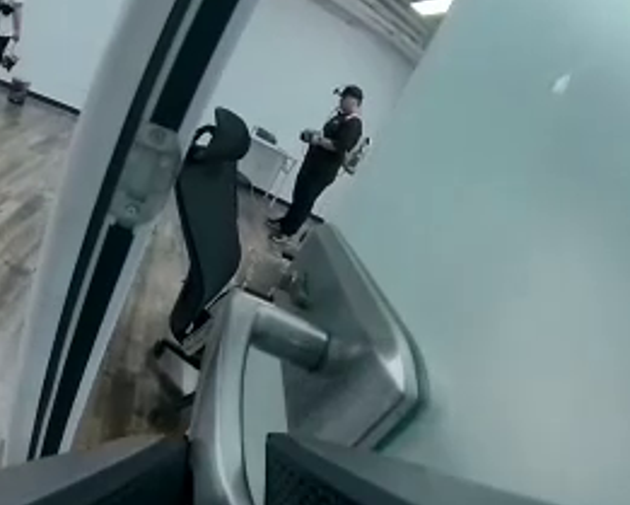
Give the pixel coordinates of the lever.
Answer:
[223,419]

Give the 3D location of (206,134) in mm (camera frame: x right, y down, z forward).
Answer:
(-342, -390, 1110)

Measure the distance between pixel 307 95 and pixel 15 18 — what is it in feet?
9.823

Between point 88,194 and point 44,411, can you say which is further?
point 44,411

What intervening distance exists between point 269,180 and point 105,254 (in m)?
3.778

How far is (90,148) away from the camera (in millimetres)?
204

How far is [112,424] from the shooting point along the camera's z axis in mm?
1073

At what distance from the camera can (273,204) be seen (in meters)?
3.971

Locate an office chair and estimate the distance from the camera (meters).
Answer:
(211, 238), 1.186 meters

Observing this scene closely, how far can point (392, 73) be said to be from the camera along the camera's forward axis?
3.962m

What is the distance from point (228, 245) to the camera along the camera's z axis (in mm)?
1336

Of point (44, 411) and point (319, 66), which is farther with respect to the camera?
point (319, 66)

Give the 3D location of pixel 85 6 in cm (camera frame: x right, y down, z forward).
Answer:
(-224.5, -263.4, 285.1)

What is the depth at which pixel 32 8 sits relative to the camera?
2650 millimetres

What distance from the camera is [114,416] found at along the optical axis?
1102 millimetres

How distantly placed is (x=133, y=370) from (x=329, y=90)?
11.523 ft

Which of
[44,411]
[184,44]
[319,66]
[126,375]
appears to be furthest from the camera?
[319,66]

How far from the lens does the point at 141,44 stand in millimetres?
187

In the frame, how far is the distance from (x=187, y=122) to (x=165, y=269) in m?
1.923
